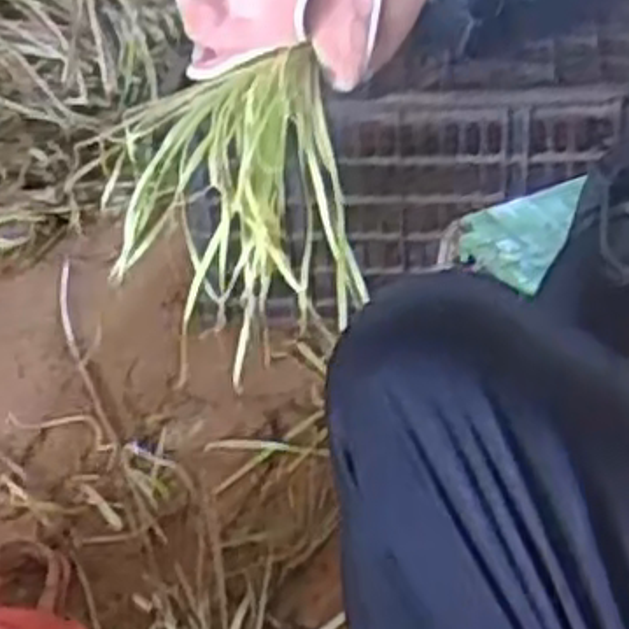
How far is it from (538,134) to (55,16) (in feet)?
2.572

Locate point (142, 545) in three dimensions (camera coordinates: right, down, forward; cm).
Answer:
(-15.7, 21.1, 102.9)

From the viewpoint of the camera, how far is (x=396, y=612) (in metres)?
0.560

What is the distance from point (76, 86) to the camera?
5.132ft

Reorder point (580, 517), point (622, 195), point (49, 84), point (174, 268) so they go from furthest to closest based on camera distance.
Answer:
point (49, 84)
point (174, 268)
point (622, 195)
point (580, 517)

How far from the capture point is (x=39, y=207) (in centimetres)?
143.8

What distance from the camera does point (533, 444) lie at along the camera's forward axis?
0.521 metres

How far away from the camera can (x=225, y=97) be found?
1.120m

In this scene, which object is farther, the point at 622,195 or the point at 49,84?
the point at 49,84

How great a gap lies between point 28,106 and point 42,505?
0.680 meters

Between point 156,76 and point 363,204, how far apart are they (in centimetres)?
59.3

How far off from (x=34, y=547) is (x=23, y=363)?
28.8 cm

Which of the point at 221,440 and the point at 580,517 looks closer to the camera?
the point at 580,517

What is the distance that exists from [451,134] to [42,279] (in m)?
0.536

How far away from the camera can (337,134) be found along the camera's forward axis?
3.644 feet

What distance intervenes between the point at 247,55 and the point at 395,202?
20.9 centimetres

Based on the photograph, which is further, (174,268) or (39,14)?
(39,14)

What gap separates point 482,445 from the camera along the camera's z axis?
508mm

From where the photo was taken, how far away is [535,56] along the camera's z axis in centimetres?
117.1

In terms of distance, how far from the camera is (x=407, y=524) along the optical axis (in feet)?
1.755

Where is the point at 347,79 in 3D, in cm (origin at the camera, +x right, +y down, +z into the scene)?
(3.0, -22.2, 111.5)

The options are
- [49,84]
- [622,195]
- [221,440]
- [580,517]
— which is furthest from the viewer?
[49,84]

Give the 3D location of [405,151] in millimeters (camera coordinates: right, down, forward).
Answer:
(85, -154, 1116)
